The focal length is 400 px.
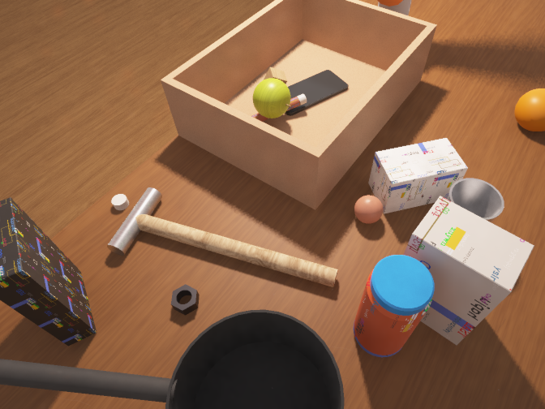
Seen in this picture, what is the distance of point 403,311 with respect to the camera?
0.370 m

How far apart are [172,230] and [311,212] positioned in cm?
21.1

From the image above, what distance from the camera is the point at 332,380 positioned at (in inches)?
16.49

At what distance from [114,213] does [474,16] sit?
93.0cm

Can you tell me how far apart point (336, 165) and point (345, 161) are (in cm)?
3.7

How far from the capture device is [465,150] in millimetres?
685

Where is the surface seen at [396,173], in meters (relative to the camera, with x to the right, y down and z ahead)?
(0.180, -0.045, 0.565)

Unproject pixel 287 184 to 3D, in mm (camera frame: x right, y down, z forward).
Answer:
(24, -31, 624)

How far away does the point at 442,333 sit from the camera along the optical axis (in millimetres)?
493

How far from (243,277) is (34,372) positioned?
0.260 metres

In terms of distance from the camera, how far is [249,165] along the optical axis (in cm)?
65.8

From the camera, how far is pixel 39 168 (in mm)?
1620

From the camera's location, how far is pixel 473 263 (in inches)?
14.95

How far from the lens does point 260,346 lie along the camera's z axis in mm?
499

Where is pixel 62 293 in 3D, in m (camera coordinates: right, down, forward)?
(-0.239, 0.102, 0.467)

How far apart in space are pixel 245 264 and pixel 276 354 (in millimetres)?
135

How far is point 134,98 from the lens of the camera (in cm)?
185.7
